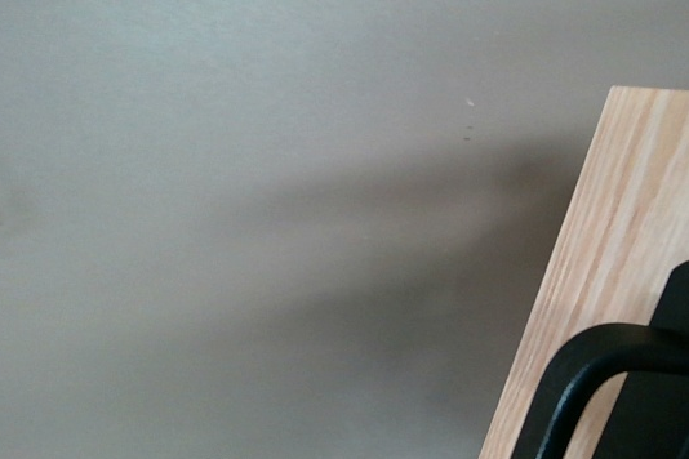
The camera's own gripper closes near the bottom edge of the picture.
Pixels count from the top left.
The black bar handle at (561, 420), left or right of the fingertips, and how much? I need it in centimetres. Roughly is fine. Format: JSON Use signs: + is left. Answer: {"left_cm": -5}
